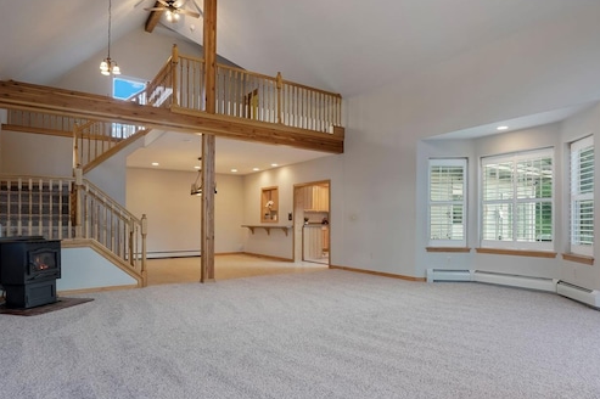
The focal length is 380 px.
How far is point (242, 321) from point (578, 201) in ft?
16.4

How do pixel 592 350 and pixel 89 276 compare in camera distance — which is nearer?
pixel 592 350

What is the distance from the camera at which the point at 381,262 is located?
744 centimetres

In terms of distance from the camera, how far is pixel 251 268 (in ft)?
28.3

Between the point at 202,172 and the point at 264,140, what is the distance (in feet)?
4.44

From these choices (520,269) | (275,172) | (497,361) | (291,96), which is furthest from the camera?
(275,172)

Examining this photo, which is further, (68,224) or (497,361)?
(68,224)

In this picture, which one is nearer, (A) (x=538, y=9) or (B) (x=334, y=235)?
(A) (x=538, y=9)

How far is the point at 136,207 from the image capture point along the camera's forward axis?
35.4ft

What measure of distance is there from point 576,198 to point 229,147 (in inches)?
238

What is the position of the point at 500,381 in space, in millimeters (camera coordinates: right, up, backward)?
(1381, -1251, -2583)

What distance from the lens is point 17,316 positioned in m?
4.29

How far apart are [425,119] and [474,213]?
6.18ft

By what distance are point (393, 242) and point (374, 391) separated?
16.3 ft

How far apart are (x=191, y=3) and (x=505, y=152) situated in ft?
24.3

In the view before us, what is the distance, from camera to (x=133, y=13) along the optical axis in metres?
8.97

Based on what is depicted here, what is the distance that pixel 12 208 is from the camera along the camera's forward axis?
6417 millimetres

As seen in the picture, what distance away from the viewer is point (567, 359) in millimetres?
3021

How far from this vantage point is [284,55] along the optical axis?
8.05 m

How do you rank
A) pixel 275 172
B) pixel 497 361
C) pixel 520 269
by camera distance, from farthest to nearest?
pixel 275 172 → pixel 520 269 → pixel 497 361

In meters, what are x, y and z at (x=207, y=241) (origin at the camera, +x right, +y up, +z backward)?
(-1.58, -0.72, -6.54)

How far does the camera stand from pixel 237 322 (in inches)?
160

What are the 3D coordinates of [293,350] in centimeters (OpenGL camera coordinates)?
(-5, -127, -317)
